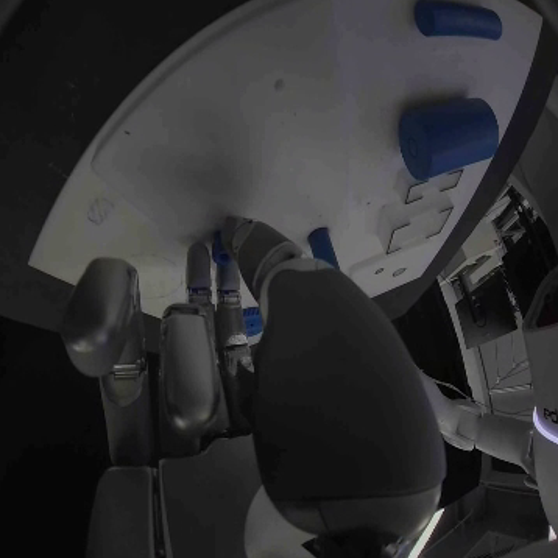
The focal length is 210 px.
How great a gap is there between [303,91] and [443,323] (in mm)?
1691

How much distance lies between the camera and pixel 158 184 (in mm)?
86

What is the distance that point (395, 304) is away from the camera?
1.677 feet

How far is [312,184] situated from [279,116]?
4.2 cm

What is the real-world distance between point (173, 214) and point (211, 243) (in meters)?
0.037

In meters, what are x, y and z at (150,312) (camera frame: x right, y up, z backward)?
(-0.141, -0.027, -0.202)

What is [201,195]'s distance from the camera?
3.96 inches

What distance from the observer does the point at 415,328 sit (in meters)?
1.263

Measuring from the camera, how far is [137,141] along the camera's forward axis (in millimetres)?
67

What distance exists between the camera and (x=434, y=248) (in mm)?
271

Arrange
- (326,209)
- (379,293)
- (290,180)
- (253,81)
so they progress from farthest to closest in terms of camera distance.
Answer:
1. (379,293)
2. (326,209)
3. (290,180)
4. (253,81)

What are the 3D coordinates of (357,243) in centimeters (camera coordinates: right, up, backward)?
(8.0, 3.0, -20.7)

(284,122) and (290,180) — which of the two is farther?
(290,180)

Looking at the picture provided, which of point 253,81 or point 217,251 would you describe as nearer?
point 253,81

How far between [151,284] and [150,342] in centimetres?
15.7

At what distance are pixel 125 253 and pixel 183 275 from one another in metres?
0.053

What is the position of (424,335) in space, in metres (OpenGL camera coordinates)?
(1.018, -0.287, -1.238)

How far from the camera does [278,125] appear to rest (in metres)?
0.084

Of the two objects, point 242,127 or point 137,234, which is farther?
point 137,234

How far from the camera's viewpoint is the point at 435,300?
1.302 m

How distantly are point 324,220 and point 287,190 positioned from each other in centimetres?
4.1

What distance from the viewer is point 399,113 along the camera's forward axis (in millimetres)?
99

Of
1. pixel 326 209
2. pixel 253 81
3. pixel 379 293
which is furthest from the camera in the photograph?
pixel 379 293
